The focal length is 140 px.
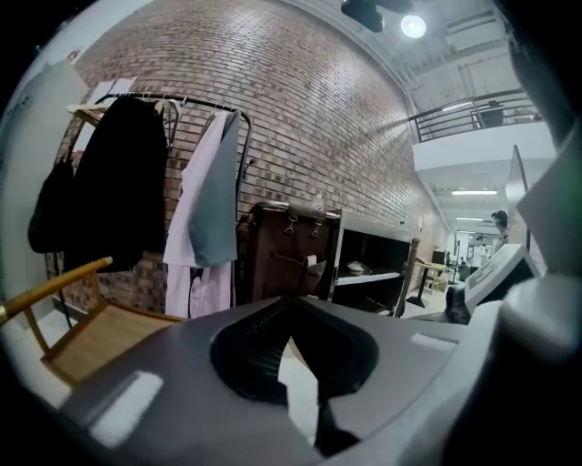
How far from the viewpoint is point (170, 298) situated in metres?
0.38

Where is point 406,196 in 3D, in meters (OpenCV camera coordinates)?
(1.884, -0.569, 1.826)

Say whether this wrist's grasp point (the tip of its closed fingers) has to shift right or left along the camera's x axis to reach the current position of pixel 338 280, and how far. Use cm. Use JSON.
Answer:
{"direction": "right", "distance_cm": 21.0}

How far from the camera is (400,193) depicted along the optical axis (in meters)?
1.72

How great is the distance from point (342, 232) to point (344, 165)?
0.90 m

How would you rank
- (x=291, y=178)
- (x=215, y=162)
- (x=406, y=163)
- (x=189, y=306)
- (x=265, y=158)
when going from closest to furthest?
(x=215, y=162), (x=189, y=306), (x=265, y=158), (x=291, y=178), (x=406, y=163)

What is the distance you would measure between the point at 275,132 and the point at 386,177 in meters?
1.49

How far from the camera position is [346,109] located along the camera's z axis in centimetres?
114.0

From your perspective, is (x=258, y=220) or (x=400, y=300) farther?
(x=400, y=300)

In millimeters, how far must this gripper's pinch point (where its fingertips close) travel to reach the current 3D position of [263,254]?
385

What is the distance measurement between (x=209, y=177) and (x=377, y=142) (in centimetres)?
197.9

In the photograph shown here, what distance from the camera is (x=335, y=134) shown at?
107.6cm

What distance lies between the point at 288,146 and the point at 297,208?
684 millimetres

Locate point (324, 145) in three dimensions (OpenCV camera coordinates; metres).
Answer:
(0.280, -0.720, 1.027)

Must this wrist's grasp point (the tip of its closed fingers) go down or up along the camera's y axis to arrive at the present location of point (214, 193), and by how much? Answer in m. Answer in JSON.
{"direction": "up", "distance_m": 0.153}

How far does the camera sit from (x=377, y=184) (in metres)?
1.40

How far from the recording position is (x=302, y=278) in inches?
18.63

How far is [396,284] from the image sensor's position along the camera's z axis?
877 mm

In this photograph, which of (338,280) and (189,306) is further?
(338,280)

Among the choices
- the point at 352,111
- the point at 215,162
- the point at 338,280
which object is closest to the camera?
the point at 215,162

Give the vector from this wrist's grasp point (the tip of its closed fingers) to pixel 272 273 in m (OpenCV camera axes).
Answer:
(-0.074, 0.098, 0.361)

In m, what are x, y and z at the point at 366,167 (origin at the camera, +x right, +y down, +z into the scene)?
(0.821, -0.680, 1.297)

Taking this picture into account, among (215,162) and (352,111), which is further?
(352,111)

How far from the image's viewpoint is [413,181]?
2.01 meters

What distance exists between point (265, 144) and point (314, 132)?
1.499 ft

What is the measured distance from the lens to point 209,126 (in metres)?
0.34

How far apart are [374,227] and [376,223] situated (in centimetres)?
2.3
